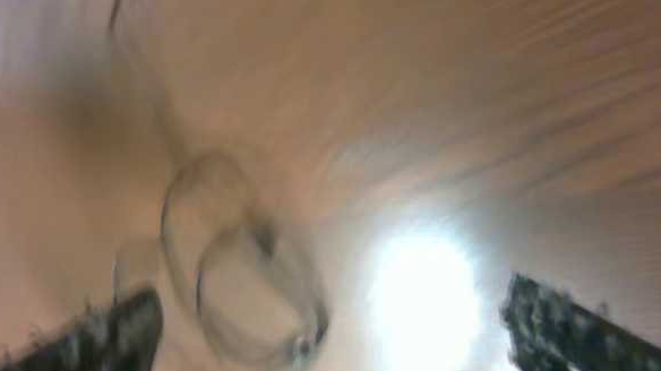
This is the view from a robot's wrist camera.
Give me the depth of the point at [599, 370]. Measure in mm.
~63 mm
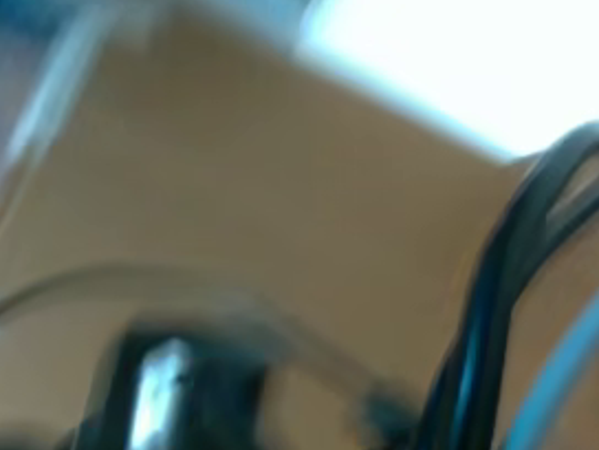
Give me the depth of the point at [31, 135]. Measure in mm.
~944 mm
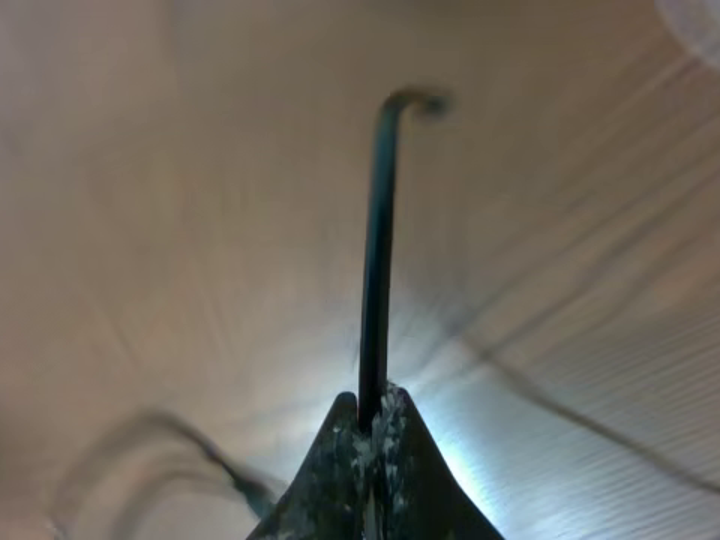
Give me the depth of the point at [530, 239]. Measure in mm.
~258 mm
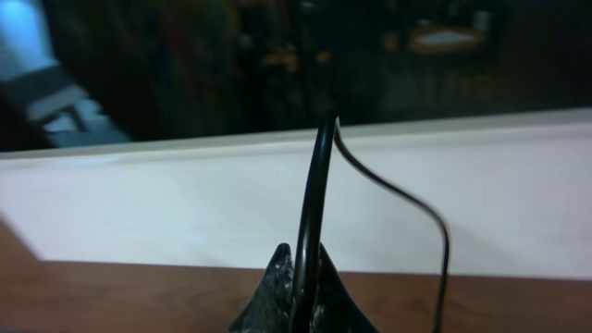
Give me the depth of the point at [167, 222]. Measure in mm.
~764 mm
